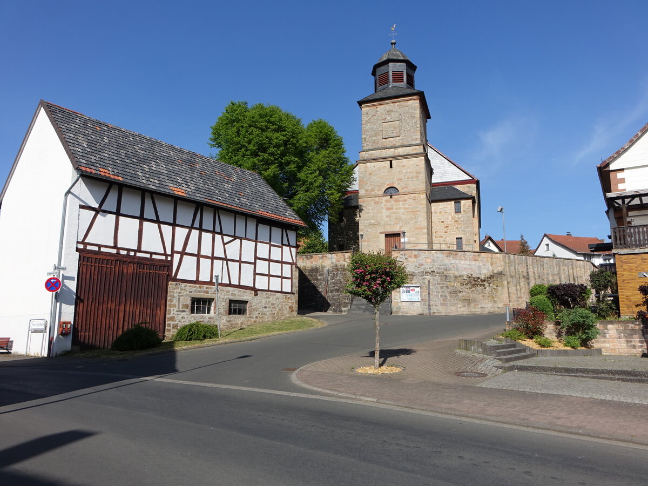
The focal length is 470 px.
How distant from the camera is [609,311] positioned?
1734cm

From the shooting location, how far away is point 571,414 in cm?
797

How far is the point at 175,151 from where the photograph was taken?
2422cm

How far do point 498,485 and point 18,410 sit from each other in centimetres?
742

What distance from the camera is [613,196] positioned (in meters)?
20.1

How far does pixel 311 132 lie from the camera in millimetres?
38062

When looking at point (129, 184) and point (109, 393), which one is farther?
point (129, 184)

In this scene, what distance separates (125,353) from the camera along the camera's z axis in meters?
16.2

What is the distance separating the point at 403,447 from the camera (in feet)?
19.3

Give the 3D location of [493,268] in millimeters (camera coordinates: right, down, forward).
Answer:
(10682, 1584, 29875)

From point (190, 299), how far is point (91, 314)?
457cm

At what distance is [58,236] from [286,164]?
1871cm

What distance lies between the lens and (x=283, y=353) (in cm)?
1552

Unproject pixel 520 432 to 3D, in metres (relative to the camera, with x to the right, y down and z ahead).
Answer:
(2.91, 2.80, 6.99)

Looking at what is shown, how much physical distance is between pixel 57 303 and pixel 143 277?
350 centimetres

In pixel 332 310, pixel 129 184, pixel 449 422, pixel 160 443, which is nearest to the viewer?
pixel 160 443

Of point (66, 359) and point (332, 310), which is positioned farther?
point (332, 310)

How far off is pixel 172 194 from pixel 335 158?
19.1 m

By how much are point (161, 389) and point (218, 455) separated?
514 centimetres

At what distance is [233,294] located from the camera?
904 inches

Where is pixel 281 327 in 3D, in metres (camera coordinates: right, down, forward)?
(-2.08, 4.10, 22.95)

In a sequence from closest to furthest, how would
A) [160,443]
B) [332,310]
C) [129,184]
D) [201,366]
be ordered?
[160,443] → [201,366] → [129,184] → [332,310]

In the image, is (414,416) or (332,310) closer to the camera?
(414,416)
